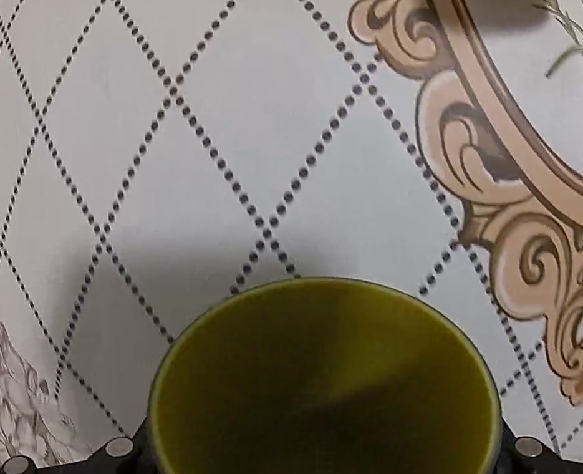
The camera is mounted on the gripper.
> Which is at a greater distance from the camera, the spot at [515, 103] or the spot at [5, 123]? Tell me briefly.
The spot at [5, 123], I'd say.
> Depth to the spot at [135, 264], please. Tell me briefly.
The camera is 137 mm from the spot at [135, 264].
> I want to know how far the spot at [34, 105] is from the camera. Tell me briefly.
The camera is 134 mm from the spot at [34, 105].
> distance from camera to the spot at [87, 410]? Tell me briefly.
Approximately 153 mm.
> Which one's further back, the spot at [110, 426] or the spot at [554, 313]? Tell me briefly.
The spot at [110, 426] is the more distant one.
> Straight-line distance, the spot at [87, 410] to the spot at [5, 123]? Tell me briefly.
About 141 mm apart.
